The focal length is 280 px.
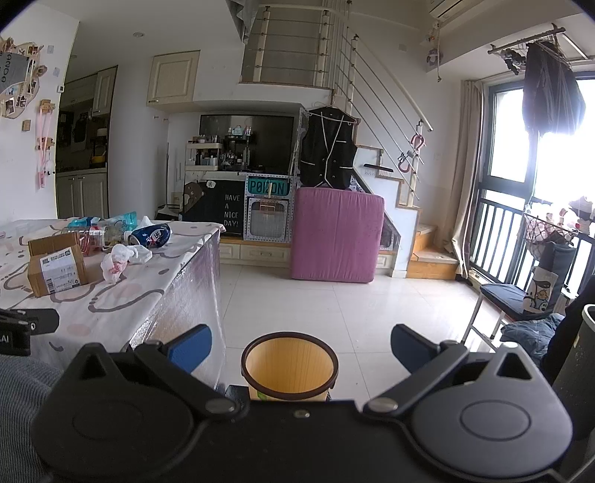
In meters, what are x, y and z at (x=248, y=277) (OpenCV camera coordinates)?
(-0.436, 0.174, 2.209)

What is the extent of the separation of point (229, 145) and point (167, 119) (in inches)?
32.85

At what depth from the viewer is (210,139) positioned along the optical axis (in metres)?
2.238

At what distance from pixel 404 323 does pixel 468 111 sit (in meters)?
2.283

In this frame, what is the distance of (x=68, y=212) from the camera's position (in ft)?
7.033

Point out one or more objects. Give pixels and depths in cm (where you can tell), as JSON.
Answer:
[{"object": "hanging dark garment", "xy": [550, 100]}, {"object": "stair rail", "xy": [387, 82], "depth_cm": 199.8}]

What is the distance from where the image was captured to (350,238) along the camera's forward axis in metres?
2.189

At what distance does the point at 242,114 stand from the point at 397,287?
2.158m

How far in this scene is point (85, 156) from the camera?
214.4cm

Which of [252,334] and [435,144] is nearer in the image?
[252,334]

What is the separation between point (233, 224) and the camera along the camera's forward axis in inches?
94.39

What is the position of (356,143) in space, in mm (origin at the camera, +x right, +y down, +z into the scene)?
(435, -927, 2121)

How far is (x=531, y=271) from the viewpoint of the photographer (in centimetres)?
170.4

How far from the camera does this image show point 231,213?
7.770 ft

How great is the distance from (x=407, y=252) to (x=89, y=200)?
10.448 feet

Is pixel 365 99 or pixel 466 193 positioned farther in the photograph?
pixel 466 193

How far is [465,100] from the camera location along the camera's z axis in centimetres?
222.1
